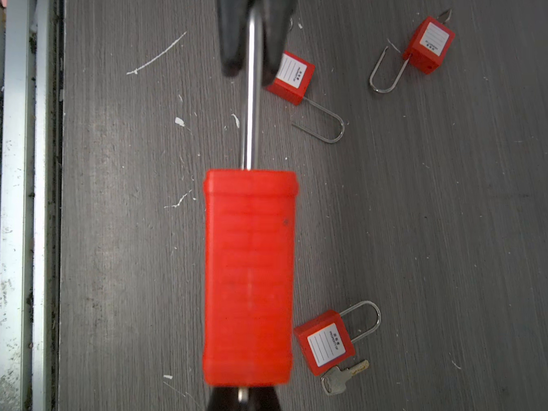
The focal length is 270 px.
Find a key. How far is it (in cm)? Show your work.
Location: (335, 377)
Edges: (322, 387), (369, 364)
Apparent size = sqrt((369 - 322)**2 + (387 - 364)**2) = 52 px
Real size ~ 5.2 cm
Depth = focal length * real size / apparent size = 270 * 5.2 / 52 = 27.0 cm
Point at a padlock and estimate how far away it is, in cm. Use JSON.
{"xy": [327, 343], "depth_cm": 25.9}
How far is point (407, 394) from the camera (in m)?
0.282
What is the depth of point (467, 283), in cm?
30.5
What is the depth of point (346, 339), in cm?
26.2
